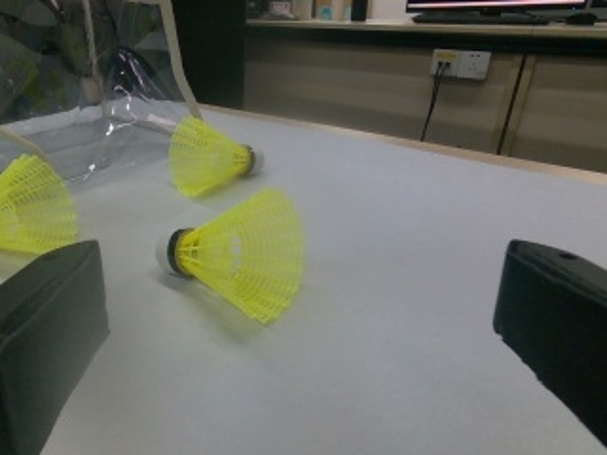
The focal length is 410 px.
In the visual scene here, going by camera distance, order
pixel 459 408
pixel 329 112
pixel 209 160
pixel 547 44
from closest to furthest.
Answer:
pixel 459 408 < pixel 209 160 < pixel 547 44 < pixel 329 112

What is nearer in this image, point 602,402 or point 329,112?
point 602,402

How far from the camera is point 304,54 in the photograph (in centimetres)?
190.7

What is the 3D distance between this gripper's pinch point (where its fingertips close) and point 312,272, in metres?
0.13

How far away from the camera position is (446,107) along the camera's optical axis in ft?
5.51

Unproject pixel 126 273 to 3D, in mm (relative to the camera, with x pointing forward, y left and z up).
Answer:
(234, 105, -27)

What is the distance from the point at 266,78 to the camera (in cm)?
206.4

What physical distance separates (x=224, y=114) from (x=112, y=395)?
0.46 metres

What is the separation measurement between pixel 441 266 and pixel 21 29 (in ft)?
1.24

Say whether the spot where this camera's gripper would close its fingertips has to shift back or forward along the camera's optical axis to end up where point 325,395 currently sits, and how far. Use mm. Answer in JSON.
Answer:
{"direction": "forward", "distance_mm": 56}

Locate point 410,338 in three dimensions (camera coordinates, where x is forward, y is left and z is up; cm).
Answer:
(20.1, -5.0, -5.3)

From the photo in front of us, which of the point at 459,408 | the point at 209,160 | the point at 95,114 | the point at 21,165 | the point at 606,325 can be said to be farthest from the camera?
the point at 95,114

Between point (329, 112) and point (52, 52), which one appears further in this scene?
point (329, 112)

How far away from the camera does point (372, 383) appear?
0.17m

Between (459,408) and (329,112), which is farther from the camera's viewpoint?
(329,112)

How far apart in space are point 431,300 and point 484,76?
62.41 inches

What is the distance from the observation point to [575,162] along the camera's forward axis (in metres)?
1.53

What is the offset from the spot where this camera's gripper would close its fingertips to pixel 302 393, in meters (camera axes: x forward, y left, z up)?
(0.056, -0.002, -0.061)

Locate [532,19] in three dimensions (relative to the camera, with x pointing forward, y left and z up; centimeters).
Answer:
(155.4, -81.3, 74.5)

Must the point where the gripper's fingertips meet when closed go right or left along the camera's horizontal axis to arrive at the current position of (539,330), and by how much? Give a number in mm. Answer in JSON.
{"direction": "right", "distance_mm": 45}

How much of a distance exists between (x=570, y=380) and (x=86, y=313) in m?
0.09

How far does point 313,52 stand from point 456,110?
67.8 centimetres

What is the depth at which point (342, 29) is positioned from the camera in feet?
5.81

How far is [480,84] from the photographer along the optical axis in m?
1.59

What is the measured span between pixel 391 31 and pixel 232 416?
1.78m

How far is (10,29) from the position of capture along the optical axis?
0.32 meters

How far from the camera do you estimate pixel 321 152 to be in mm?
434
